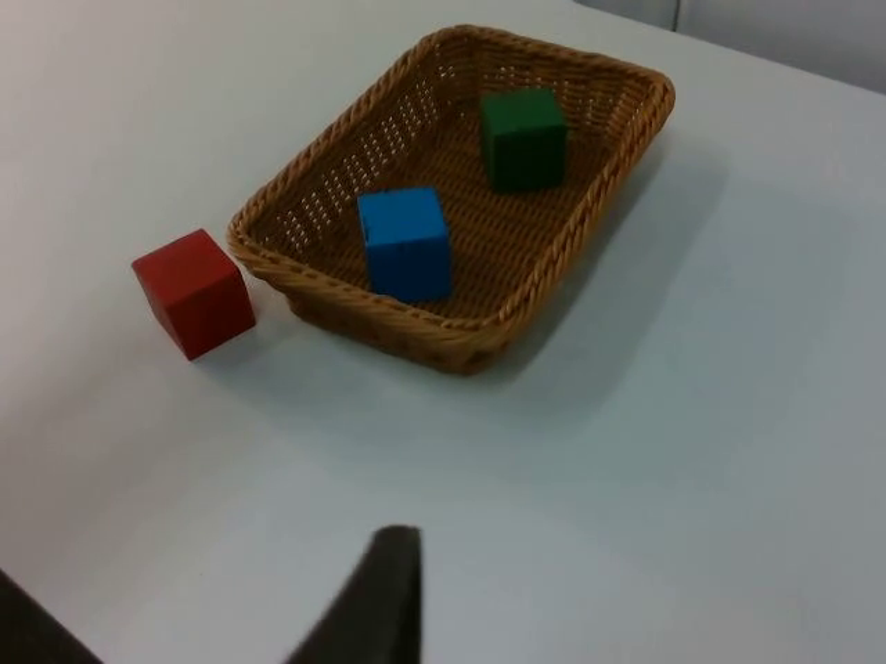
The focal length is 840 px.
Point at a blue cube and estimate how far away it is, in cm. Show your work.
Pixel: (402, 220)
Edge pixels: (366, 252), (447, 239)
Size in the image = sqrt((447 - 366)^2 + (252 - 239)^2) = 82 px
True size ≈ 4.8 cm
Distance = focal length * true size / size in the image = 840 * 4.8 / 82 = 49.2 cm
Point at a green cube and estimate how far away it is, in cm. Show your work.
Pixel: (521, 121)
Edge pixels: (522, 90), (526, 190)
Size in the image = sqrt((526 - 522)^2 + (190 - 90)^2) = 100 px
True size ≈ 6.7 cm
Distance = focal length * true size / size in the image = 840 * 6.7 / 100 = 56.3 cm
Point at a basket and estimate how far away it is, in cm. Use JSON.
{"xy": [410, 134], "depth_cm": 62.5}
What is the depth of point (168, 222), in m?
0.610
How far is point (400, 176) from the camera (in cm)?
61.2
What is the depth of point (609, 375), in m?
0.498
